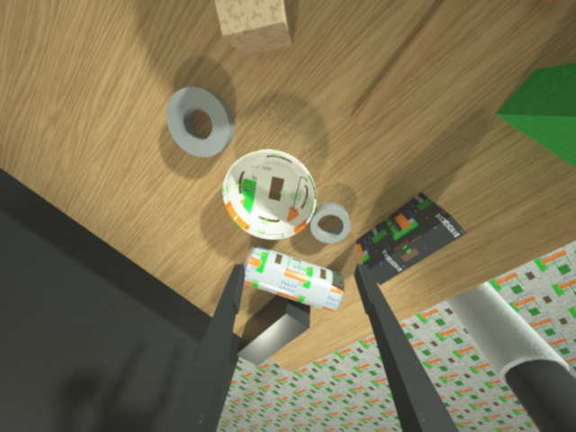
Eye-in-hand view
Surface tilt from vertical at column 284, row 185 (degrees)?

90

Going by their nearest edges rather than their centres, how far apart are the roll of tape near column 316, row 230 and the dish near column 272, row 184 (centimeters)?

0.8

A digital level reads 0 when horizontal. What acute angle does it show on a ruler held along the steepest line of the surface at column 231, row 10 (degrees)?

0

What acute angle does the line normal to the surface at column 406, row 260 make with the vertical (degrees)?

0

